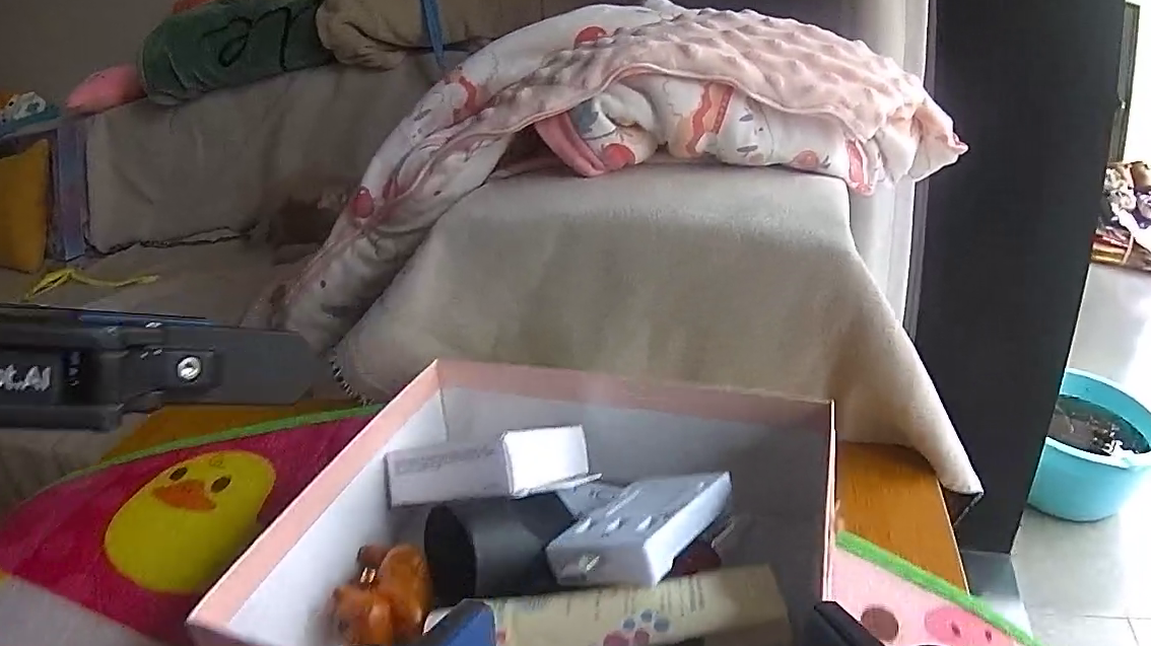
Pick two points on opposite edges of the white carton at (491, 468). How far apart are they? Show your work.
Physical size ~ 9.5 cm
Endpoints: (387, 486), (587, 452)
Apparent size = sqrt((587 - 387)**2 + (486 - 452)**2) = 203 px
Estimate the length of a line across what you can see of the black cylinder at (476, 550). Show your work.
Physical size ~ 5.2 cm
Endpoints: (427, 557), (553, 540)
Apparent size = sqrt((553 - 427)**2 + (557 - 540)**2) = 127 px
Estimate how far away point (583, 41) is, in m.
0.503
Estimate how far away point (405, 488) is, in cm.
31.9
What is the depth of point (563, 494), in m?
0.336
